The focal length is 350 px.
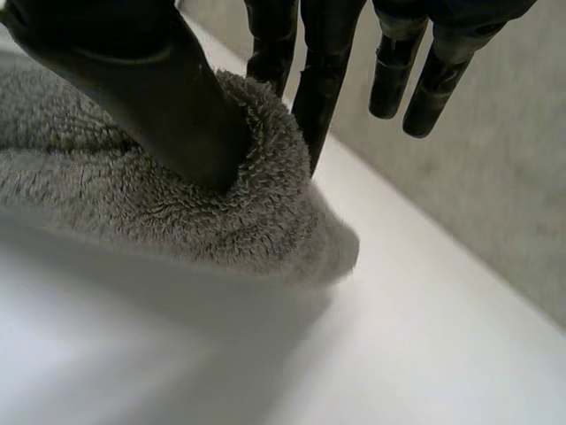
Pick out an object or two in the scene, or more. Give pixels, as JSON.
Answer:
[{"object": "towel", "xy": [177, 213]}]

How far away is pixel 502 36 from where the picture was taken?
0.552 m

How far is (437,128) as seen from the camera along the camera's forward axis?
2.049 feet

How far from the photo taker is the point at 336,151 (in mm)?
674

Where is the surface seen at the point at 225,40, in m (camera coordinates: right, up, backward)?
(-0.137, 0.428, -0.877)

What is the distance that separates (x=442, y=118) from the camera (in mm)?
617

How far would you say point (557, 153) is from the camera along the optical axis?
53.0 centimetres

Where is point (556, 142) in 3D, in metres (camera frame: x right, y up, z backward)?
(0.424, 0.102, -0.529)

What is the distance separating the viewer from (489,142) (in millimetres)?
581

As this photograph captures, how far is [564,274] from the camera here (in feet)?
1.778

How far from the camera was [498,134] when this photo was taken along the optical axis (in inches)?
22.51
